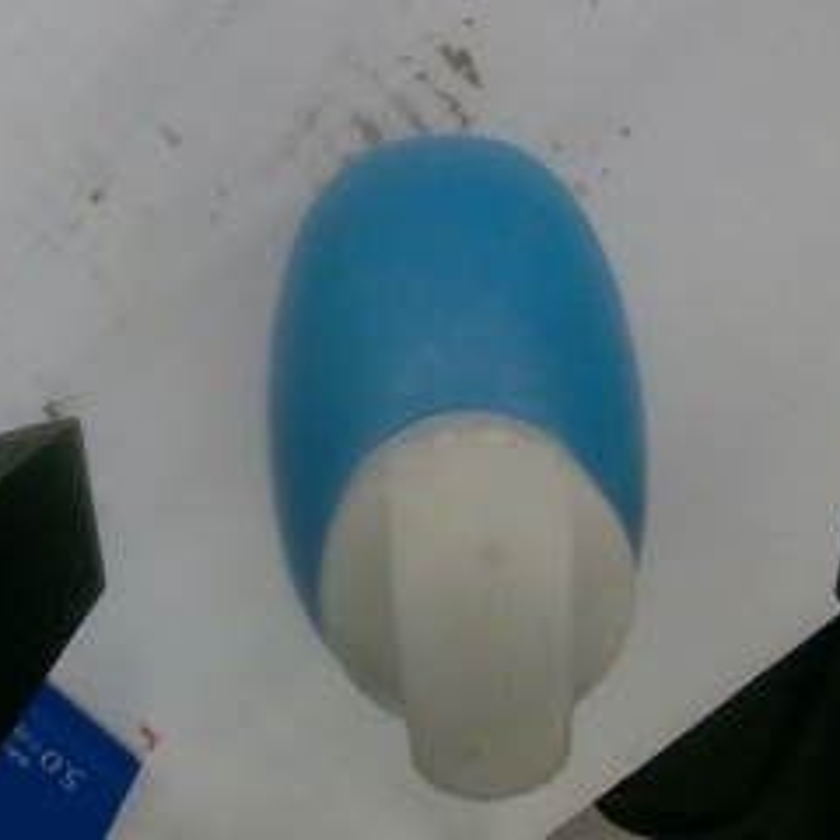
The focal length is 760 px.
Prompt: Reading the picture downward from its upper edge, which comes last, the white cap at (477,572) or the bottle at (456,414)?
Response: the white cap

Prompt: A scan reads the image's pixels row by row starting from the top. Which does it reach first, the bottle at (456,414) or the white cap at (477,572)?
Response: the bottle

